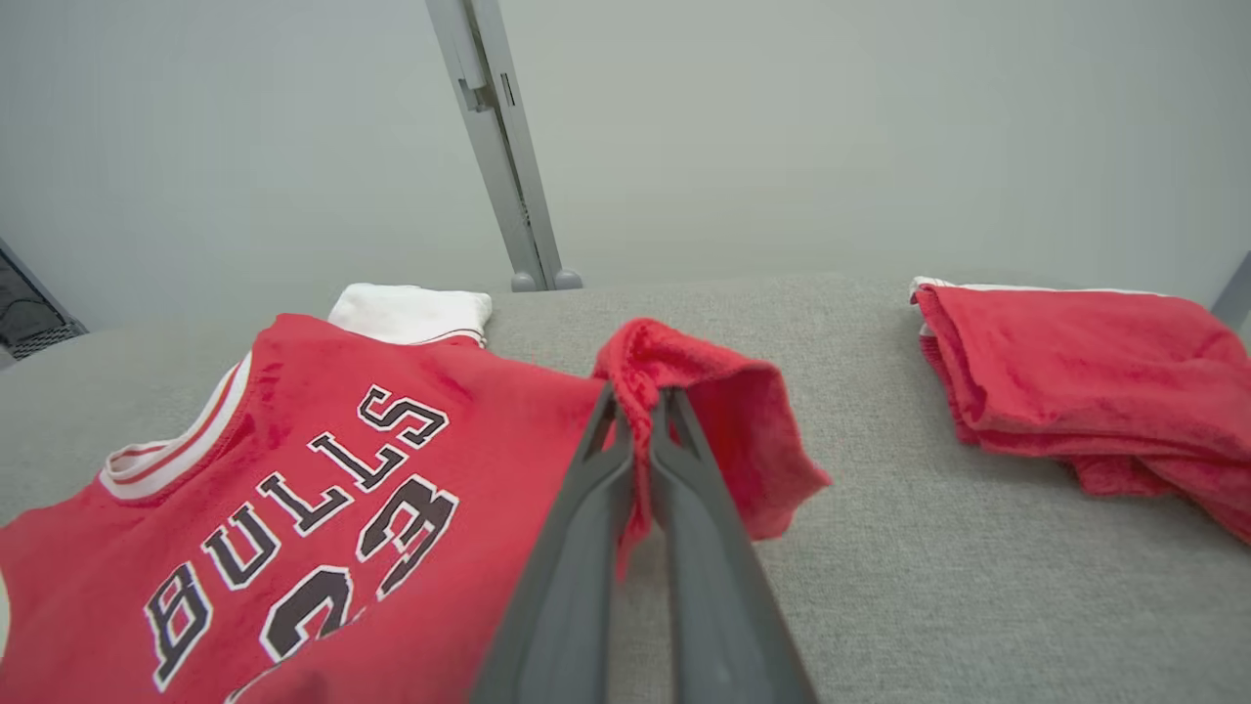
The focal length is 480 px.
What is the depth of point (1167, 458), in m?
0.172
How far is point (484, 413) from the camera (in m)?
0.265
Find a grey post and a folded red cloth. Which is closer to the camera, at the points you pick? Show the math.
Grey post: at (499, 148), depth ≈ 62.5 cm
Folded red cloth: at (1075, 372), depth ≈ 19.2 cm
Compare the depths: 19.2 < 62.5
Closer to the camera: folded red cloth
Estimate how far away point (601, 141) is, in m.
0.603
